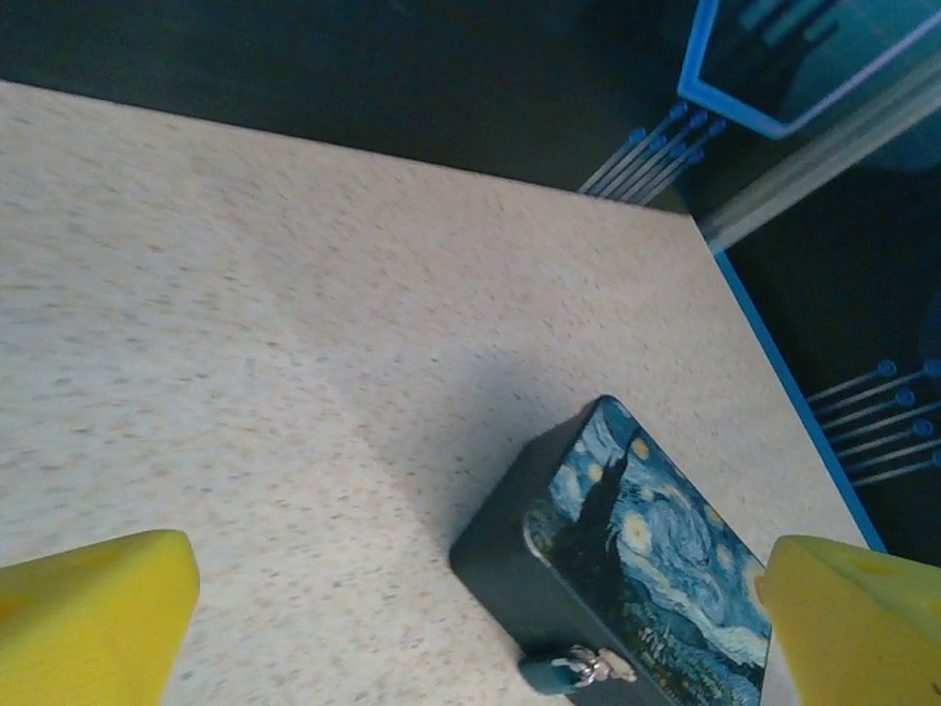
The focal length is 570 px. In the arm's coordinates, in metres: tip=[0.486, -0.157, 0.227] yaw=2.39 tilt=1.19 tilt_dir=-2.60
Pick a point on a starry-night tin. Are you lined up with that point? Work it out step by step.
Starry-night tin: at (596, 552)
Spot straight below the gripper: (191, 679)
Gap right in the image ~ 0.164 m
Gap up in the image ~ 0.063 m
Image right, in the arm's axes = (cos(yaw), sin(yaw)) = (cos(2.39), sin(2.39)) = (-0.731, 0.683)
Image up, in the arm's axes = (-sin(yaw), cos(yaw)) = (-0.683, -0.731)
Move = gap right * image right + gap up * image up = 0.164 * (-0.731, 0.683) + 0.063 * (-0.683, -0.731) = (-0.163, 0.066) m
New position = tip + move = (0.486, -0.157) + (-0.163, 0.066) = (0.323, -0.091) m
Length of the move = sqrt((-0.163)**2 + 0.066**2) = 0.176 m
Lined up (within 0.02 m)? 0.176 >= 0.02, so no
